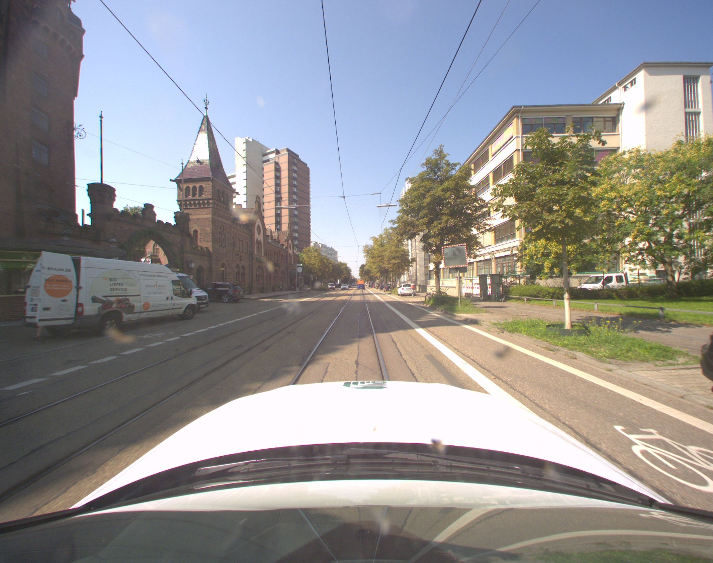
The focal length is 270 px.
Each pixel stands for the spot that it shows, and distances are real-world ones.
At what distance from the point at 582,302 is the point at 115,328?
69.5 feet

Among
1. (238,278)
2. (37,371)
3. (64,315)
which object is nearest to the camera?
(37,371)

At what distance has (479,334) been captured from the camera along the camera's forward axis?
7.74 metres

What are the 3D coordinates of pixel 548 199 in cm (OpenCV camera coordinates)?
(470, -199, 669)

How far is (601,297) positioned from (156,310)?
78.6ft

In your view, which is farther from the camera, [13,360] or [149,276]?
[149,276]

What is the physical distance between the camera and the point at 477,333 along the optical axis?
7940 millimetres

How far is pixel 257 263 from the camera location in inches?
1451

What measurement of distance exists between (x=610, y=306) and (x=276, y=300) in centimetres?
2482

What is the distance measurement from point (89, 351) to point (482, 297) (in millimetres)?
21104

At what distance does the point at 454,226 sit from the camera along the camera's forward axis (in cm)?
1693

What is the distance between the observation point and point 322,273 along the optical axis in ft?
232

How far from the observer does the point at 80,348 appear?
7.22 meters

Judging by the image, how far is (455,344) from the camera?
257 inches

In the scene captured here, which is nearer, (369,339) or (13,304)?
(369,339)

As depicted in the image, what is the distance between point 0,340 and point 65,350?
3.21 meters

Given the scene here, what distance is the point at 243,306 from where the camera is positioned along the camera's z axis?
1985 centimetres

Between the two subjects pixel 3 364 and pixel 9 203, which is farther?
pixel 9 203

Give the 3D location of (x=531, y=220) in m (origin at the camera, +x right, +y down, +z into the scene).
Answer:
(4.10, -1.42, 6.44)

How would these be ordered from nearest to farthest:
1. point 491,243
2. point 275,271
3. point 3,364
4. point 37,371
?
point 37,371
point 3,364
point 491,243
point 275,271

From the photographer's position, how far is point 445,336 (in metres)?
7.49

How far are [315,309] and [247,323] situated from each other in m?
5.51

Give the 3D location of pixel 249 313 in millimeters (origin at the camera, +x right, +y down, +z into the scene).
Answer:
(-6202, 1829, 14701)
